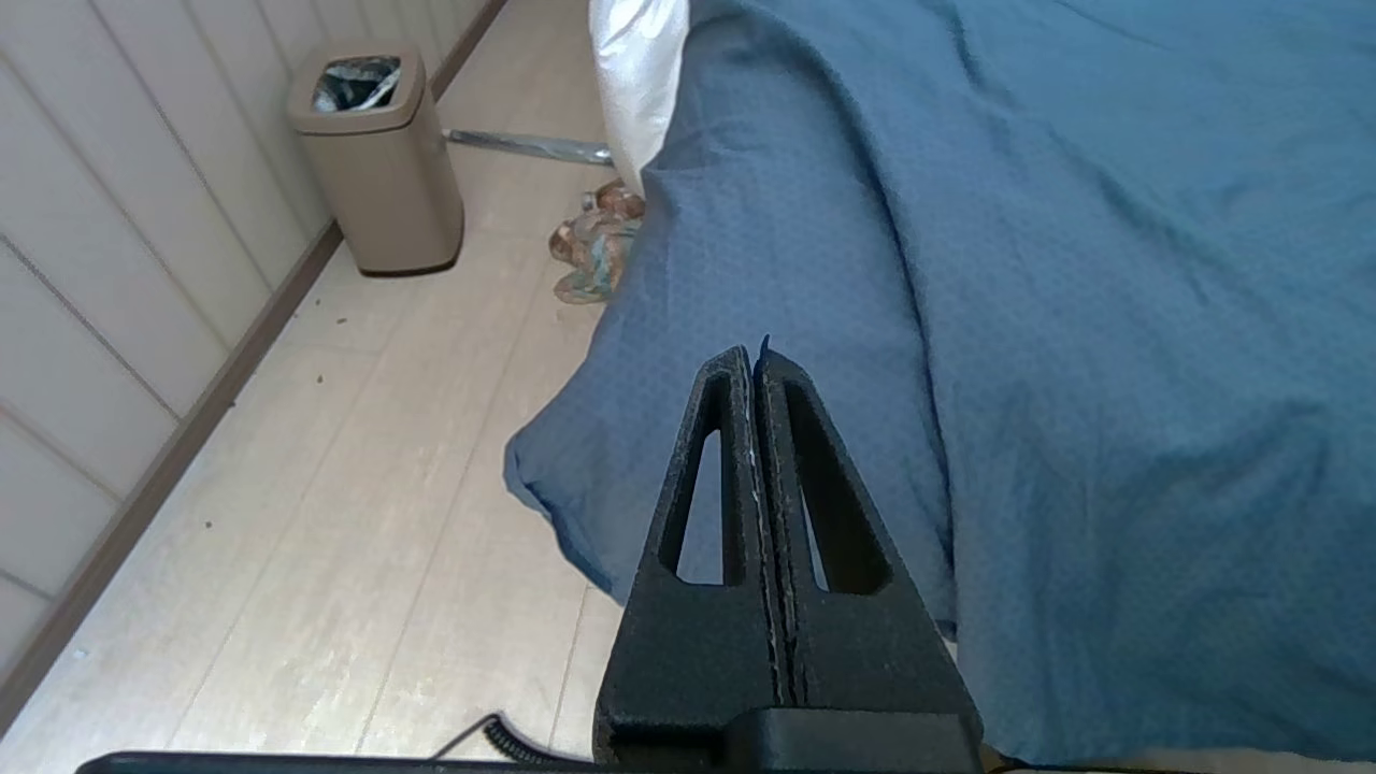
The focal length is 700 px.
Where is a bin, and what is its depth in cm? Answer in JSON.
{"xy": [374, 143], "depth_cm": 106.9}
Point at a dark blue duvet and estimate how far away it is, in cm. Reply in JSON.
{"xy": [1019, 200], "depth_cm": 36.9}
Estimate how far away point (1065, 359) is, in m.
0.326
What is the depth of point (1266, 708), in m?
0.419
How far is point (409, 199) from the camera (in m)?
1.155
